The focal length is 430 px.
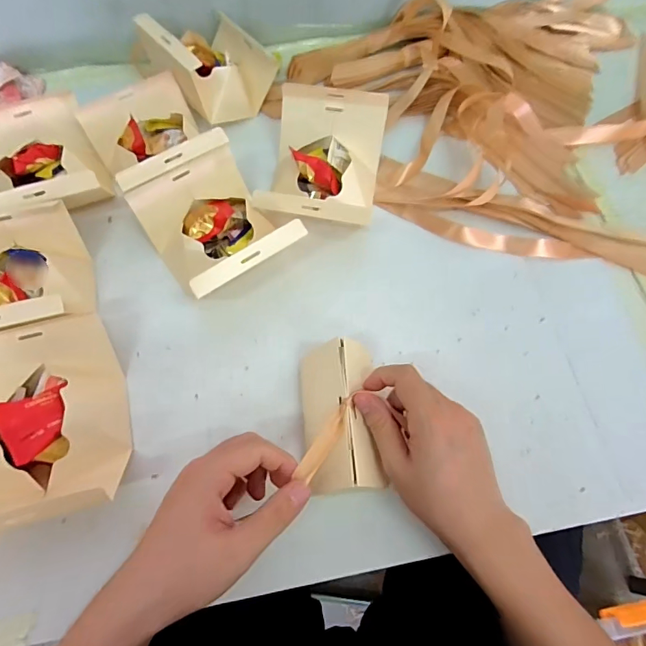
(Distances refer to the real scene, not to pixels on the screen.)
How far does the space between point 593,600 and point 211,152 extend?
124.0 centimetres

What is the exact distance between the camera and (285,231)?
0.425 meters

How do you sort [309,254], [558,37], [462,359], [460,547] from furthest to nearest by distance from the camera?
[558,37], [309,254], [462,359], [460,547]

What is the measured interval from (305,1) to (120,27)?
0.828 ft

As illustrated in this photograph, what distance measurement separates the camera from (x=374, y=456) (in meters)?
0.355

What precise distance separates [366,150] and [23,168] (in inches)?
15.48

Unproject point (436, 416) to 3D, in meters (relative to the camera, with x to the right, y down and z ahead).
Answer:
(0.087, 0.071, 0.328)

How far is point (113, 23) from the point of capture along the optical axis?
577 mm

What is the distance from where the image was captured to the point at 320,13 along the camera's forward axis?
599 mm

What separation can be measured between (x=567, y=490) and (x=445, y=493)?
163 millimetres

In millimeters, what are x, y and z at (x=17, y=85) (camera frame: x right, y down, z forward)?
(-410, -319, 575)

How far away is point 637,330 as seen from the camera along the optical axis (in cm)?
45.9

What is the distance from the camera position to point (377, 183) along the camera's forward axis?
21.00 inches

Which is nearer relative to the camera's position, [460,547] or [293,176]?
[460,547]

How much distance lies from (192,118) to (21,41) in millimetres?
270

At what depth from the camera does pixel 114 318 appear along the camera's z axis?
45.7 centimetres

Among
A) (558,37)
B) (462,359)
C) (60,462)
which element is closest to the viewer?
(60,462)

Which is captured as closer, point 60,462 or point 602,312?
point 60,462

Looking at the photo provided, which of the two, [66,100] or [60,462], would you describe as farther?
[66,100]

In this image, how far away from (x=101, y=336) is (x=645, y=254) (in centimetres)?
59.6

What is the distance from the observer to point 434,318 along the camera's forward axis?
1.524 ft

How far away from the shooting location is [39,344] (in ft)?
1.318

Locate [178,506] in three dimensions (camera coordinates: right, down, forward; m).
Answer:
(-0.096, 0.122, 0.285)
